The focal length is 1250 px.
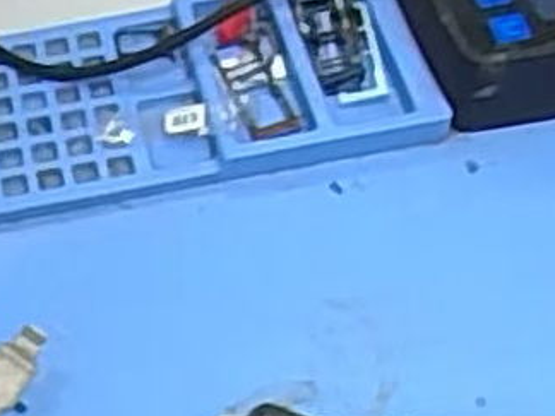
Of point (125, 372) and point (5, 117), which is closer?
point (125, 372)

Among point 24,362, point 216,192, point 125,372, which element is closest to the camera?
point 24,362

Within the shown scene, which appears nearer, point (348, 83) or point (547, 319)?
point (547, 319)

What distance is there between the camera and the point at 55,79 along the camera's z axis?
0.38 meters

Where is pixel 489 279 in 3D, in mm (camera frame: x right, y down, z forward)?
(58, 20, 354)

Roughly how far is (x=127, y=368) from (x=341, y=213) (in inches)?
3.15

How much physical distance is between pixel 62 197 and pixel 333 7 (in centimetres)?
11.0

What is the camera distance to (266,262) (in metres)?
0.35

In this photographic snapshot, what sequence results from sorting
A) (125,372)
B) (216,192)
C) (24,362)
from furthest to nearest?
(216,192)
(125,372)
(24,362)

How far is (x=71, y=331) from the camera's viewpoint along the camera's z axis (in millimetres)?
335

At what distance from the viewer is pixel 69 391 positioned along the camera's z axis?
0.32 meters

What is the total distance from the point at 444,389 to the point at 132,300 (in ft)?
0.28

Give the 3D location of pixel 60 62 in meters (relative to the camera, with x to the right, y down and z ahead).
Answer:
(-0.068, -0.046, 0.385)

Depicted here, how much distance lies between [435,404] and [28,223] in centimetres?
12.3

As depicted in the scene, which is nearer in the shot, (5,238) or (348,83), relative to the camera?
(5,238)

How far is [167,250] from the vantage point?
353mm

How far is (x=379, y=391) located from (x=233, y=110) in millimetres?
98

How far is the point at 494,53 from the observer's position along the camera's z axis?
363 millimetres

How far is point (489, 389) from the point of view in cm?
33.2

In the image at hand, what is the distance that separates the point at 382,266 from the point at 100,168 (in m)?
0.09

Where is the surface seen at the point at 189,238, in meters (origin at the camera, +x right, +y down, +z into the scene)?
(-0.025, 0.009, 0.356)

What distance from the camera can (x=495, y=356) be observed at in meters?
0.34

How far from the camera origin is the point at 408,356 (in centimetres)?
33.7
